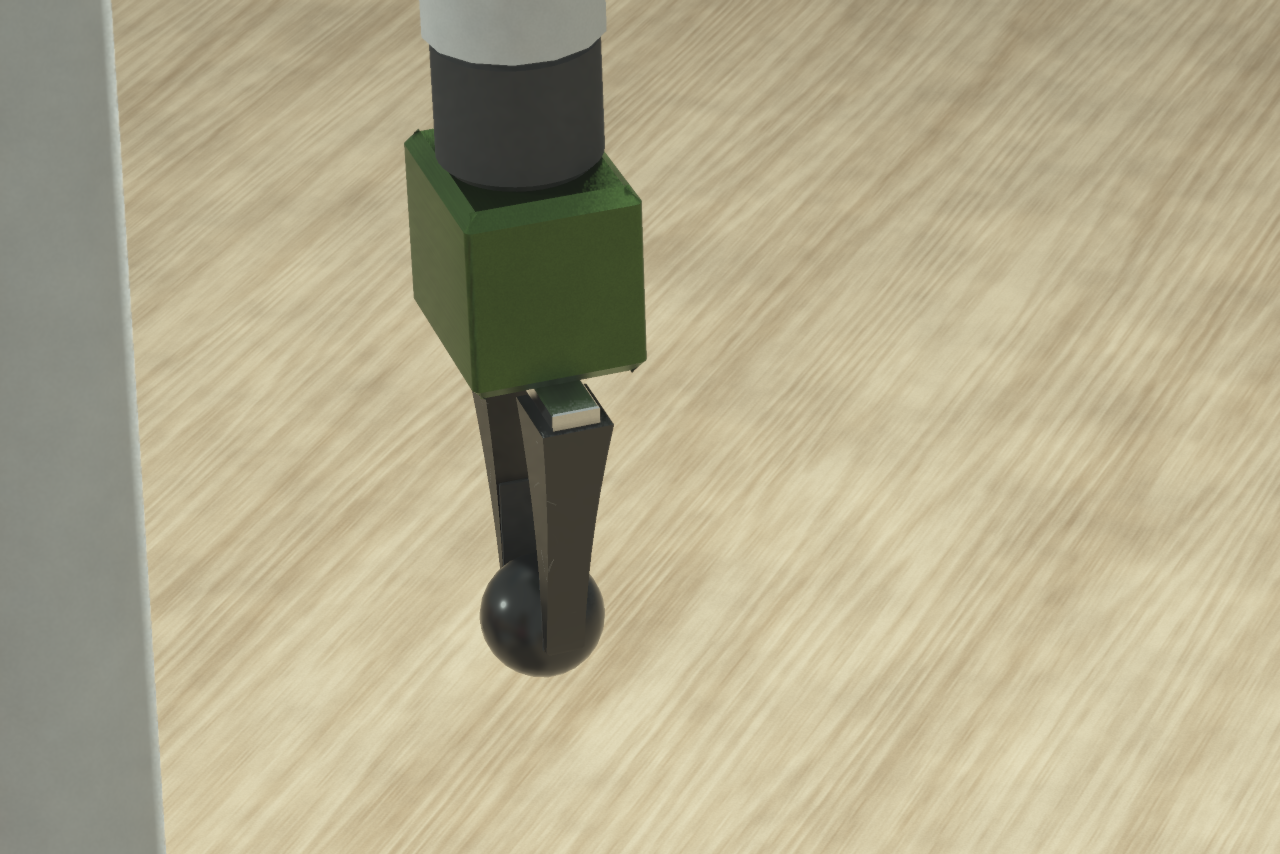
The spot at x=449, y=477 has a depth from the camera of 1.8 meters.
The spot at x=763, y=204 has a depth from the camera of 2.0 meters.
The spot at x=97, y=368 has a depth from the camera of 0.9 meters.
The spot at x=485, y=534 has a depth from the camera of 1.8 meters.
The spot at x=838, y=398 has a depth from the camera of 1.9 meters.
